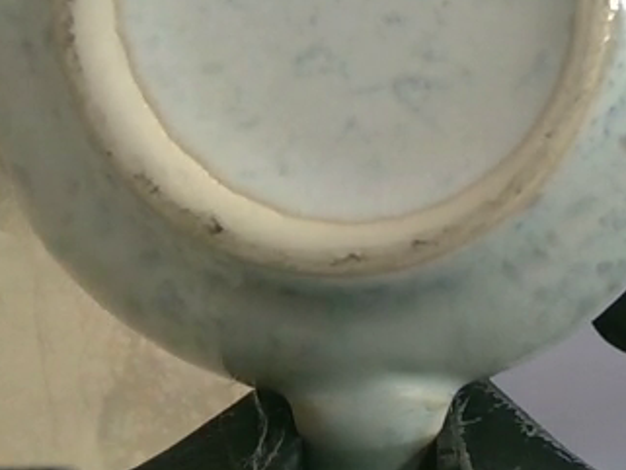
Question: Out of the spot at [539, 45] and the spot at [619, 443], which is closer in?
Answer: the spot at [539, 45]

Question: please estimate depth for the spot at [184, 123]
Report lengths in metres.
Answer: ~0.075 m

Question: For my depth test, please say which of the spot at [394, 408] and the spot at [525, 385] is the farther object.
Answer: the spot at [525, 385]

Question: Measure the straight-line distance from the spot at [465, 297] to the spot at [184, 123]. Report lengths in metres.
Answer: ~0.033 m

